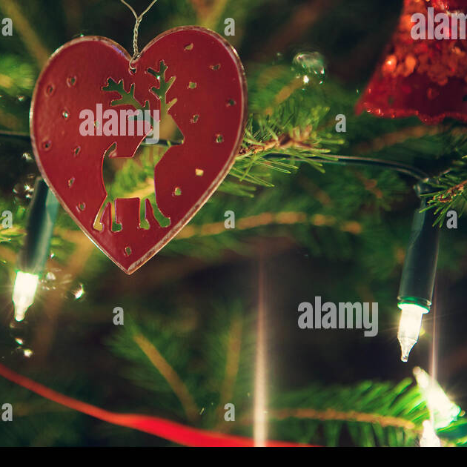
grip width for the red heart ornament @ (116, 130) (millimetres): 63
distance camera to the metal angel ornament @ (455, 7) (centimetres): 32.2
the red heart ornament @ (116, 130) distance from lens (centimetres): 32.5
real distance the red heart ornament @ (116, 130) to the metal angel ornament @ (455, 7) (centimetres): 10.8
